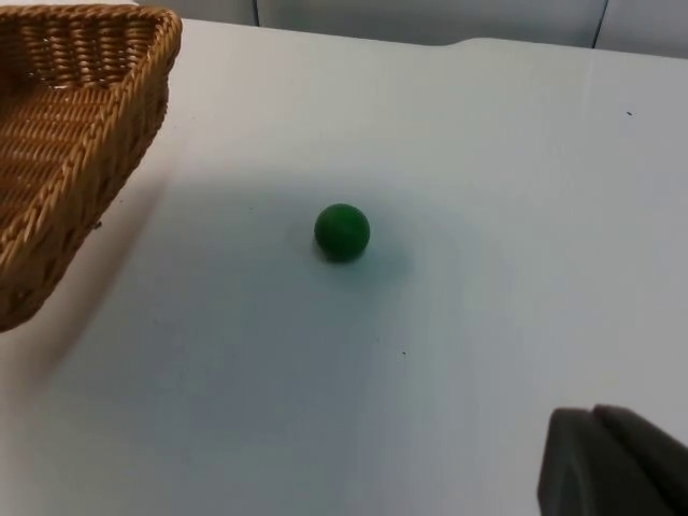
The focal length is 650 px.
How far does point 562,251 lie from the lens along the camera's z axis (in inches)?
20.41

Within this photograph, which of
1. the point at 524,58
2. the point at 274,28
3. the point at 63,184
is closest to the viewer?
the point at 63,184

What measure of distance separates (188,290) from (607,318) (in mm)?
308

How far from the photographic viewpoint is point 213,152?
607mm

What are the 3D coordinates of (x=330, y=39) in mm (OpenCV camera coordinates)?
(-14, -268, 741)

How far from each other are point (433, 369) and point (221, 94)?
0.38 meters

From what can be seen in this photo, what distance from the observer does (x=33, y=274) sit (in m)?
0.35

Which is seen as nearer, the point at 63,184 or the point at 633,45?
the point at 63,184

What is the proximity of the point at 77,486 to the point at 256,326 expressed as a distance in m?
0.15

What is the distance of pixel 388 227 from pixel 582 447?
44.2 centimetres

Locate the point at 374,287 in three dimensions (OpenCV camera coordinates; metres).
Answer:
(0.024, 0.008, 0.496)

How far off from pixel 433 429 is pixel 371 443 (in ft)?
0.13

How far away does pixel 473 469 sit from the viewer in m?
0.40

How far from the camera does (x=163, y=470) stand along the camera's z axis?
403 mm

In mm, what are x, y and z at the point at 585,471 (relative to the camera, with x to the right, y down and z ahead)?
(35, 28, 96)

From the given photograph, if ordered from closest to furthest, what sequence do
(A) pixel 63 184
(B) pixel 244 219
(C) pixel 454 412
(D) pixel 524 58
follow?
(A) pixel 63 184 → (C) pixel 454 412 → (B) pixel 244 219 → (D) pixel 524 58

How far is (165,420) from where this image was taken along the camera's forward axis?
425 millimetres

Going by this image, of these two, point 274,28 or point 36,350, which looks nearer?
point 36,350

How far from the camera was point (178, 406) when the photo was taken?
43.1cm

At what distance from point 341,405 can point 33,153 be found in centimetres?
27.9

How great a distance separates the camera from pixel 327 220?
0.49 meters

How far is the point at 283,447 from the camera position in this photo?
0.41 m

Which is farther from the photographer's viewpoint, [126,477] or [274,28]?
[274,28]
